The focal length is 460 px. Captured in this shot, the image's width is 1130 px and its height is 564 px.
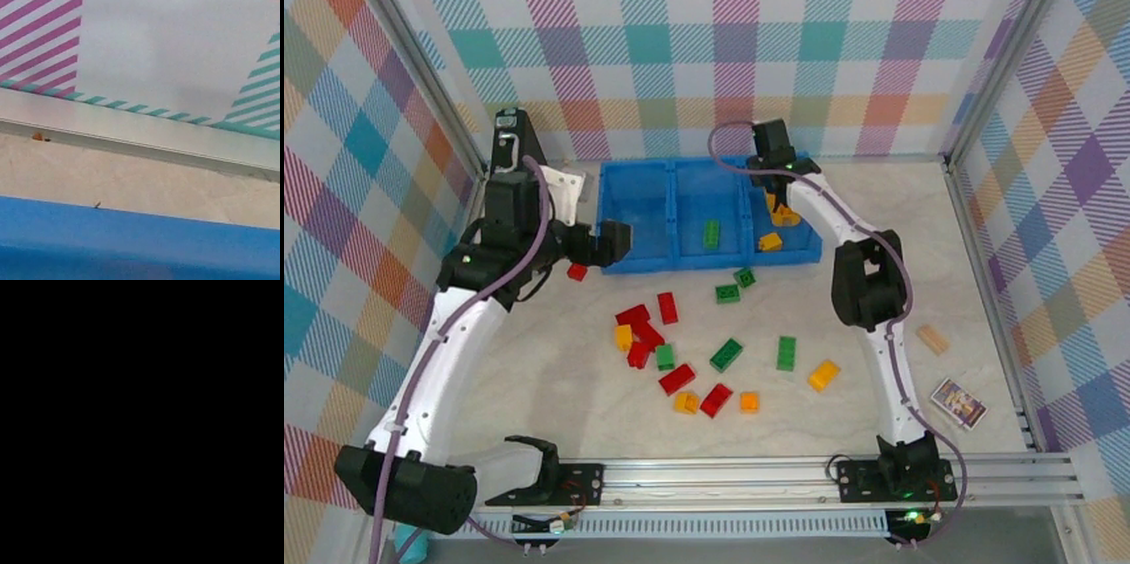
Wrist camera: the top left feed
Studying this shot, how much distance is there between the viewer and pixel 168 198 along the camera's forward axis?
0.789 ft

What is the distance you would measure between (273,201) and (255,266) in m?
0.148

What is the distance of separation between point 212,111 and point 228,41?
0.054m

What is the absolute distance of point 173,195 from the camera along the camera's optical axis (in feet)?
0.794

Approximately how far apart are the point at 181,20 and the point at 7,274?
0.145 metres

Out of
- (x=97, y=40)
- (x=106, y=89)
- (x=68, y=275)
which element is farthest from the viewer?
(x=106, y=89)

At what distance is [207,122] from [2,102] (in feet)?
0.387

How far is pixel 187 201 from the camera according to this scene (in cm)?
24.1

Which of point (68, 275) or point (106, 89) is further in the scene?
point (106, 89)

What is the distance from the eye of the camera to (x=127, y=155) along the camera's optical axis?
10.31 inches

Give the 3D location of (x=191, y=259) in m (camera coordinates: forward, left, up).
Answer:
(0.101, -0.012, -0.027)

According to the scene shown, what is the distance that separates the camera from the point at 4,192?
0.231 meters

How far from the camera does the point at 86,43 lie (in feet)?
0.768

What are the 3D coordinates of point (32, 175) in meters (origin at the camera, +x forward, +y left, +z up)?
(0.238, 0.056, -0.018)

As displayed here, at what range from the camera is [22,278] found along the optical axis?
0.114 m

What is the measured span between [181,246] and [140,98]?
0.169 m

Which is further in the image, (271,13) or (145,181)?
(145,181)

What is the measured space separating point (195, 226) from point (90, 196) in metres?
0.137

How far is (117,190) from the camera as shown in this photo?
0.785ft

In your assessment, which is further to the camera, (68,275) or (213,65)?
(213,65)

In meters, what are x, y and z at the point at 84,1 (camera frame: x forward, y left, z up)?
(0.213, 0.024, 0.061)

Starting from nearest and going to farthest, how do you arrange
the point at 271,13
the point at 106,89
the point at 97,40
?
1. the point at 271,13
2. the point at 97,40
3. the point at 106,89

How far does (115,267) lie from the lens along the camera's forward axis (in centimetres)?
10.4
